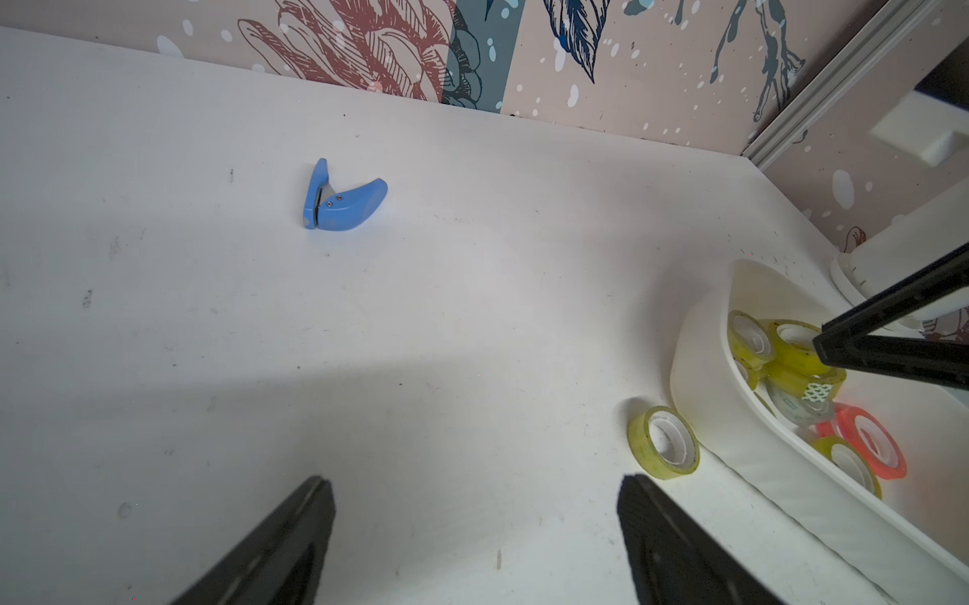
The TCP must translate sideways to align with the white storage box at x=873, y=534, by 0.23 m right.
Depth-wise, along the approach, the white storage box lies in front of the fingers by 0.06 m.
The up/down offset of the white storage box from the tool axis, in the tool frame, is 0.12 m down.
